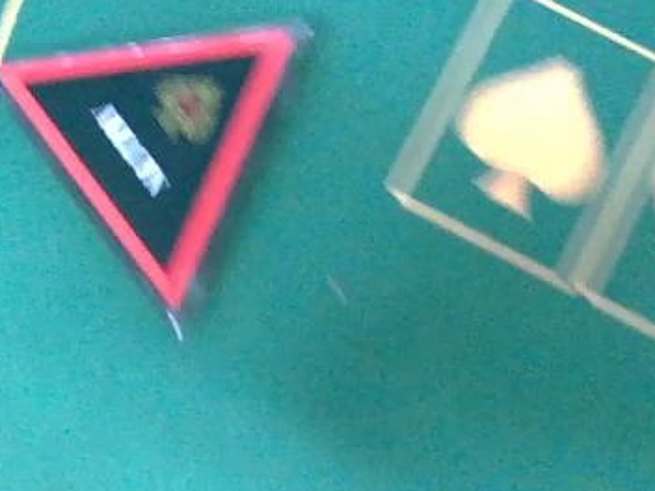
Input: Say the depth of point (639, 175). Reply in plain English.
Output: Maybe 161 mm.
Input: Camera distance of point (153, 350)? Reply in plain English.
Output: It's 152 mm away.
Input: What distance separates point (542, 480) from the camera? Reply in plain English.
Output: 150 mm from the camera.
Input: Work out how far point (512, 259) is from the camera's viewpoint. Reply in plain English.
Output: Approximately 157 mm.
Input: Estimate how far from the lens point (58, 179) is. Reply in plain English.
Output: 148 mm, roughly.
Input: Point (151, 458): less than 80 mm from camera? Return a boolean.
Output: False
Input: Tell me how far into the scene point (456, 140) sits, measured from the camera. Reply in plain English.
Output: About 161 mm from the camera.
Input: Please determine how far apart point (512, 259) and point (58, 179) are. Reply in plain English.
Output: Somewhere around 96 mm.
